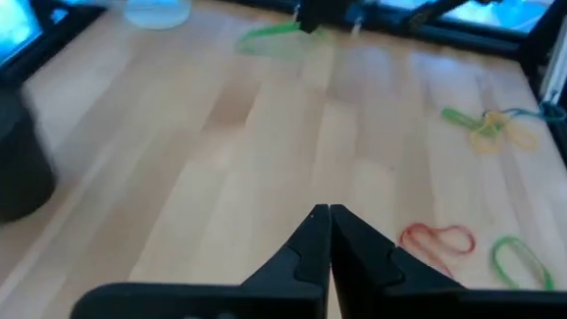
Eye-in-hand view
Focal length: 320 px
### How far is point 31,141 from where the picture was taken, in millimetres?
268 millimetres

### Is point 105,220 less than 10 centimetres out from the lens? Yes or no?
No

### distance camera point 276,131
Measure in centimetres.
40 centimetres

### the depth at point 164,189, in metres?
0.33 metres

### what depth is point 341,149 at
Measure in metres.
0.39 metres

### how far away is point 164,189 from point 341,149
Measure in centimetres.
21 centimetres

